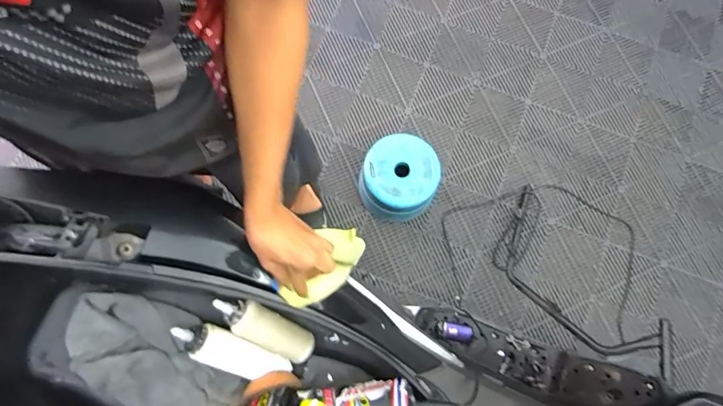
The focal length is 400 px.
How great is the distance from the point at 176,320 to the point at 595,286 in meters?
1.28

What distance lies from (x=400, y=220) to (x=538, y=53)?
0.86m

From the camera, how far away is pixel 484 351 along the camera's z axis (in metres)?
0.98

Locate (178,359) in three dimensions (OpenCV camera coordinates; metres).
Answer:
(-0.299, 0.256, 0.650)

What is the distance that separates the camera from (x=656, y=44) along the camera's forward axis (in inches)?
59.30

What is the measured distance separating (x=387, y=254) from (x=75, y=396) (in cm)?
90.1

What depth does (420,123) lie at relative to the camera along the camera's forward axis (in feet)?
4.70

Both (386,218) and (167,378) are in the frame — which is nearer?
(167,378)

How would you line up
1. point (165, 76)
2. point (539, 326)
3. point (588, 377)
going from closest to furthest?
point (165, 76) → point (588, 377) → point (539, 326)

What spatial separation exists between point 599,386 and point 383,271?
65.6cm

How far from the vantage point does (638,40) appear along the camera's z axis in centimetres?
149.7

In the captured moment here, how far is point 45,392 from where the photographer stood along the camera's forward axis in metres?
0.58

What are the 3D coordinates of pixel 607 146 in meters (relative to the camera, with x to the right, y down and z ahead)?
(0.887, -0.203, 1.421)

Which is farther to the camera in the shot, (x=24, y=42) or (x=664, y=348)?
(x=664, y=348)

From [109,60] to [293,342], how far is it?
51.5 centimetres

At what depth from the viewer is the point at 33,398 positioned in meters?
0.56

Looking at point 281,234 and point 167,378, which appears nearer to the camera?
point 281,234

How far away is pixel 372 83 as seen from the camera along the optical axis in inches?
57.54

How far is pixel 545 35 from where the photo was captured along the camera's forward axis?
153.3 centimetres

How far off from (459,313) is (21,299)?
0.88 metres

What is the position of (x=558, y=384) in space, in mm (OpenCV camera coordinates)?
(487, 449, 978)

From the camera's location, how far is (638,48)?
4.860 ft

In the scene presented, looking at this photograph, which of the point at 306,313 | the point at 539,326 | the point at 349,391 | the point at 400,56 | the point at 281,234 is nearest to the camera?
the point at 281,234
